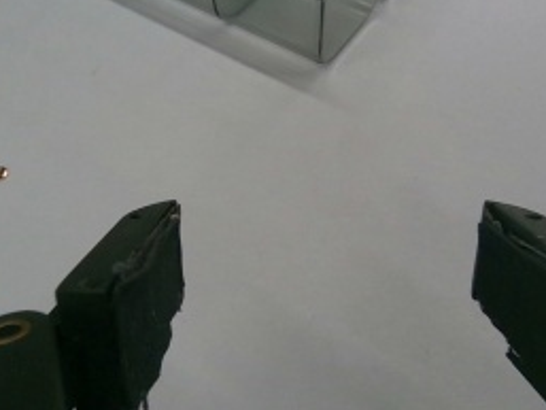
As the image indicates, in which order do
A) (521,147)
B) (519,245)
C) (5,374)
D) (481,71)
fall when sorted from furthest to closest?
1. (481,71)
2. (521,147)
3. (519,245)
4. (5,374)

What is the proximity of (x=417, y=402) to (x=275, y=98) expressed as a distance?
14.5 centimetres

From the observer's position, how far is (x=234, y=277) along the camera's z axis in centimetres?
18.1

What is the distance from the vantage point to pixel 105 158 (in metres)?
0.211

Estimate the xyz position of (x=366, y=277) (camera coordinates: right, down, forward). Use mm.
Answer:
(37, 28, 179)

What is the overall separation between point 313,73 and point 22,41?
0.516ft

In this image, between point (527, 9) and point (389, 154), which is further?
point (527, 9)

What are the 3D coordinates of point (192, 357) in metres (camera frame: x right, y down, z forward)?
(-0.029, 0.055, 0.167)

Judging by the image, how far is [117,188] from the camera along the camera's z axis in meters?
0.203

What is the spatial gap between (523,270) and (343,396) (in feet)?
0.321

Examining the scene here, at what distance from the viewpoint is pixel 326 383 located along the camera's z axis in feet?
0.529

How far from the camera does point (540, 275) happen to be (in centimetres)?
7.6

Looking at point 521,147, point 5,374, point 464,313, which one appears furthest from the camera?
point 521,147

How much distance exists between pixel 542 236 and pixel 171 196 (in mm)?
152

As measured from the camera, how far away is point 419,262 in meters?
0.181

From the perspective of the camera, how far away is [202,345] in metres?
0.169

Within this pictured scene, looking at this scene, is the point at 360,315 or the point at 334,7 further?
the point at 334,7

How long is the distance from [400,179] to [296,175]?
0.148 ft

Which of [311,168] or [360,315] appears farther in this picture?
[311,168]

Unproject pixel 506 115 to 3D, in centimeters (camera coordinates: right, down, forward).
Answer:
(11.0, -4.2, 21.1)

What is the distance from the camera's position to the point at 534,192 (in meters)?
0.192

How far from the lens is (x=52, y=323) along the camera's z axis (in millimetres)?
68

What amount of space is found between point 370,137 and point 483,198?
0.183 ft
